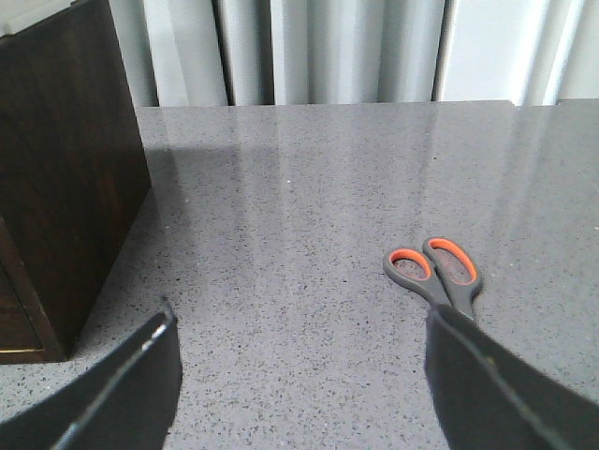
Looking at the surface at x=295, y=300 and the surface at x=572, y=51, the one further back is the surface at x=572, y=51.
The Euclidean distance from the surface at x=295, y=300 to the surface at x=352, y=95 measures 17.9 inches.
The camera sees the surface at x=352, y=95 at a depth of 29.2 inches.
Comparing how far the surface at x=272, y=433 and the surface at x=411, y=351 are from the camera, the farther is the surface at x=411, y=351.
The range from the camera to the surface at x=488, y=296 is 15.0 inches.
